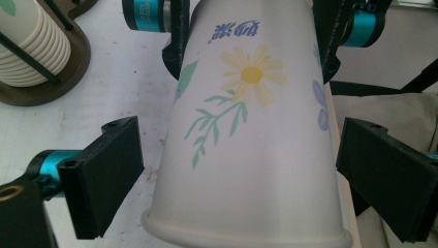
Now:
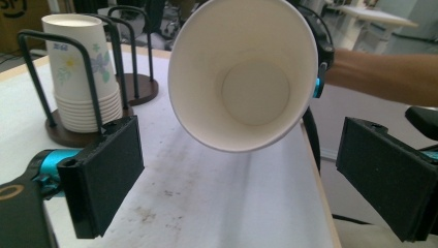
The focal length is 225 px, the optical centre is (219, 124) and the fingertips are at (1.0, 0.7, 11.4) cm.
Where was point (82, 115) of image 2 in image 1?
[14, 69]
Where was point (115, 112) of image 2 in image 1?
[57, 47]
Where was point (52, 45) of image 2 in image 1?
out of view
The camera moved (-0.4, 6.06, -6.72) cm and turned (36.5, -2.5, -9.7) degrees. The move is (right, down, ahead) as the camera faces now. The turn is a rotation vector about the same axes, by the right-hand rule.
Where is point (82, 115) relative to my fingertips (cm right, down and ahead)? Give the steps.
Match in image 1: (14, 69)
Lens distortion: small
Corrected for the turn = (14, 69) rotated by (-36.5, 2.5, 9.7) degrees = (30, 183)
Parallax in y = 183 - 115 = 68 px
Pixels from centre = 183 - 124 = 59 px
Depth = (focal length × move down - pixels from centre × move ahead) / parallax = (225 × 6.06 - 59 × (-6.72)) / 68 = (1363.5 - (-396.48)) / 68 = 1759.98 / 68 = 25.9 cm
Right of the camera = (x - centre x) × depth / focal length = (82 - 219) × 25.9 / 225 = -15.8 cm
Down from the camera = (y - centre y) × depth / focal length = (115 - 124) × 25.9 / 225 = -1.0 cm
From the fingertips = (right, down, depth) - fingertips = (-15.8, -1.0, 25.9) - (1.0, 0.7, 11.4) = (-16.8, -1.7, 14.5) cm
Would closing now pinch that exact spot? no
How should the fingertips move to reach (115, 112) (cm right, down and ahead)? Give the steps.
Match in image 1: (57, 47)
Lens distortion: small
Corrected for the turn = (57, 47) rotated by (-36.5, 2.5, 9.7) degrees = (80, 170)
Parallax in y = 170 - 112 = 58 px
Pixels from centre = 170 - 124 = 46 px
Depth = (focal length × move down - pixels from centre × move ahead) / parallax = (225 × 6.06 - 46 × (-6.72)) / 58 = (1363.5 - (-309.12)) / 58 = 1672.62 / 58 = 28.8 cm
Right of the camera = (x - centre x) × depth / focal length = (115 - 219) × 28.8 / 225 = -13.3 cm
Down from the camera = (y - centre y) × depth / focal length = (112 - 124) × 28.8 / 225 = -1.5 cm
From the fingertips = (right, down, depth) - fingertips = (-13.3, -1.5, 28.8) - (1.0, 0.7, 11.4) = (-14.3, -2.2, 17.4) cm
Would closing now pinch that exact spot? no
